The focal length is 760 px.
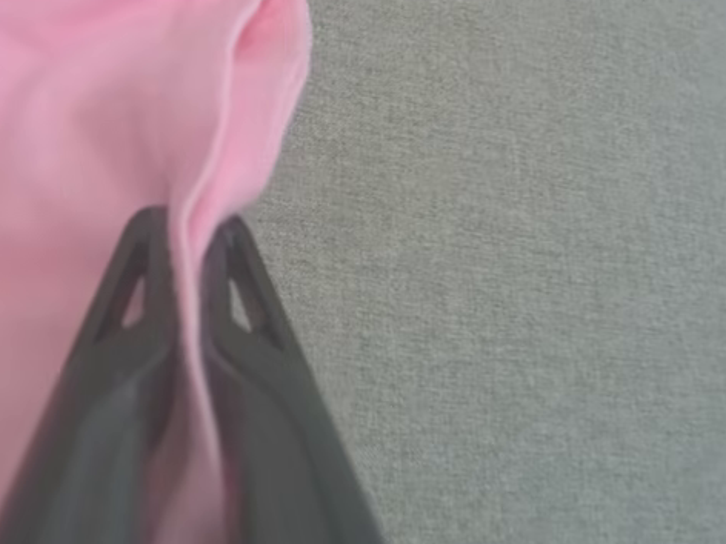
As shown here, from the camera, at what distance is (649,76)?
0.934 ft

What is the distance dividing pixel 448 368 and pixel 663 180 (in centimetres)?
10.8

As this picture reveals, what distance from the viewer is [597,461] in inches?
9.06

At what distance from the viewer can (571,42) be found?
0.880 feet

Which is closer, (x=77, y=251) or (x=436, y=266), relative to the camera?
(x=77, y=251)

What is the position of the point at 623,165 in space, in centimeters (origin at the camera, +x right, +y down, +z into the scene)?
(7.9, -3.5, 26.4)

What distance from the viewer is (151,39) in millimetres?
162

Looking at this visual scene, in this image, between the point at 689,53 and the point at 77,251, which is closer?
the point at 77,251

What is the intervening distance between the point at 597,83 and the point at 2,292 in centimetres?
20.2

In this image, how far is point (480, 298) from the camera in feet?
0.73

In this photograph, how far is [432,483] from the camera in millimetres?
203

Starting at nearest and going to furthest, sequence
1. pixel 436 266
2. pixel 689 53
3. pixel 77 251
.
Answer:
1. pixel 77 251
2. pixel 436 266
3. pixel 689 53

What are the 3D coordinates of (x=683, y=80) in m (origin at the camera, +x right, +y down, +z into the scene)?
(0.109, -0.068, 0.293)

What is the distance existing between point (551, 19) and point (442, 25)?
0.05 metres

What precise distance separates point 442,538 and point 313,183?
0.09 meters

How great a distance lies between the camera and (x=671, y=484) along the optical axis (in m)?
0.24

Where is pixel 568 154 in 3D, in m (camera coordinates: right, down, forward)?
(0.061, -0.037, 0.253)

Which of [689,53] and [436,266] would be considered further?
[689,53]

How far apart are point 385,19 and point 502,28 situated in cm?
4.3

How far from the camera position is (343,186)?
20.9cm

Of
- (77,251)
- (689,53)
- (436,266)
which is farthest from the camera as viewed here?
(689,53)

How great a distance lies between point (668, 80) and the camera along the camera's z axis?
28.8cm

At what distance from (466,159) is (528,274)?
0.04m
